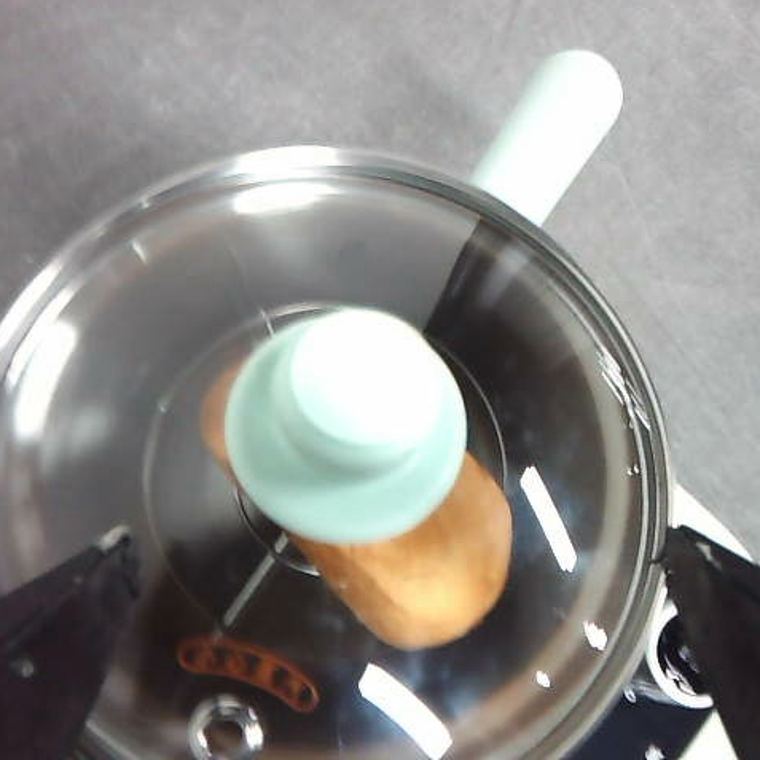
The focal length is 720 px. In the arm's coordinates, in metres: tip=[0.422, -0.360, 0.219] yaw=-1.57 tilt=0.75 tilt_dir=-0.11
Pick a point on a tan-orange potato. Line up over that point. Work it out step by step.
Tan-orange potato: at (423, 553)
Where the gripper would land: (387, 583)
Error right in the picture ~ 0.009 m
Error up in the picture ~ 0.007 m
Picture right, in the arm's axes = (cos(yaw), sin(yaw)) = (cos(-1.57), sin(-1.57)) = (0.001, -1.000)
Picture up, in the arm's axes = (-sin(yaw), cos(yaw)) = (1.000, 0.001)
Move = error right * picture right + error up * picture up = 0.009 * (0.001, -1.000) + 0.007 * (1.000, 0.001) = (0.007, -0.009) m
Goal = tip + move = (0.422, -0.360) + (0.007, -0.009) = (0.429, -0.369) m
Distance to move = sqrt(0.007**2 + (-0.009)**2) = 0.011 m
Lined up already (within 0.02 m)? 0.011 < 0.02, so yes
